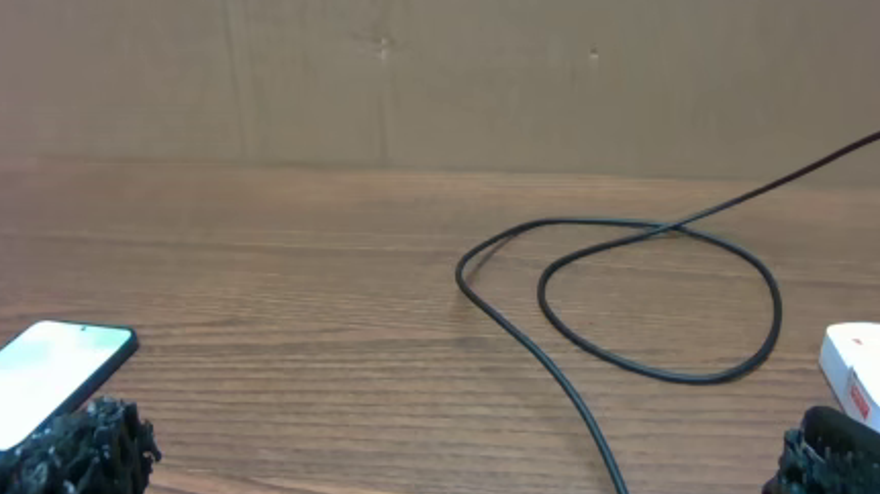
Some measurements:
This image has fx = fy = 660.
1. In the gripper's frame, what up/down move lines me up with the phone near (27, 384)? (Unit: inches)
7.0 down
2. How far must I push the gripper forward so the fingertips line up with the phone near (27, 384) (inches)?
8.5
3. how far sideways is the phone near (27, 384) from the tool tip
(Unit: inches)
9.8 left
